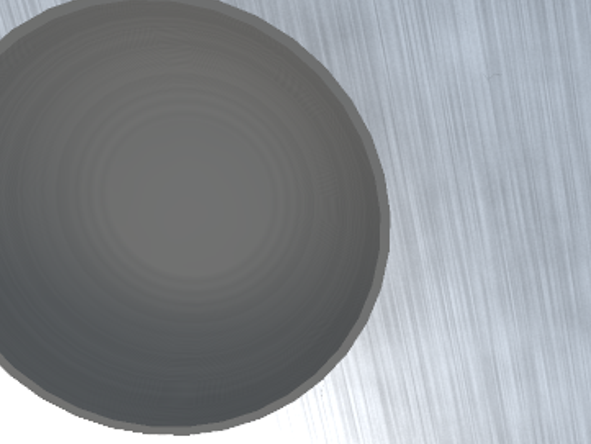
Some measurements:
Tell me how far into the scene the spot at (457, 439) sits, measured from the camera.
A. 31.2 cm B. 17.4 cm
A
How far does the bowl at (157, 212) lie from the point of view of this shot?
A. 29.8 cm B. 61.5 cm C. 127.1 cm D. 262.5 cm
A
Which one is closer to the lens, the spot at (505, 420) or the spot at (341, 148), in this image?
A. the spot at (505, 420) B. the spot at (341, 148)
B
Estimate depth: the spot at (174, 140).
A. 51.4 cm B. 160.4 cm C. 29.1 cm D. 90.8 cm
C
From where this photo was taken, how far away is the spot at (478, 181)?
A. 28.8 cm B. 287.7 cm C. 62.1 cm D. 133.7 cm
A
